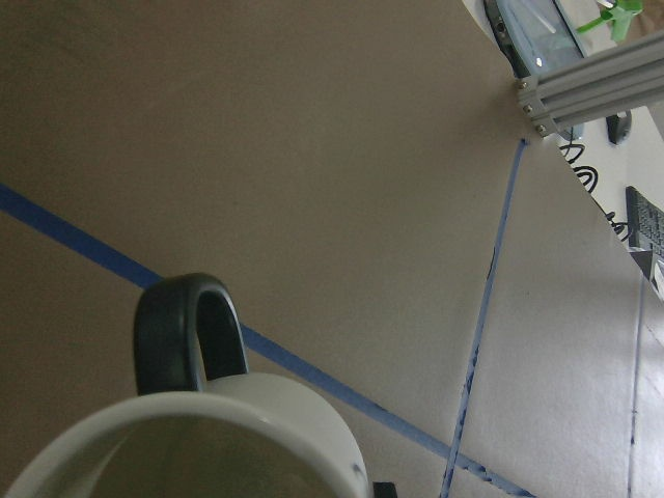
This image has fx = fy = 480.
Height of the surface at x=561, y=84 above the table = 2.1 inches.
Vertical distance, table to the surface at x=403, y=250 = 0.0 inches.
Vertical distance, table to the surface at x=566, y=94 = 2.0 inches.
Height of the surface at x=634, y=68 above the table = 4.6 inches.
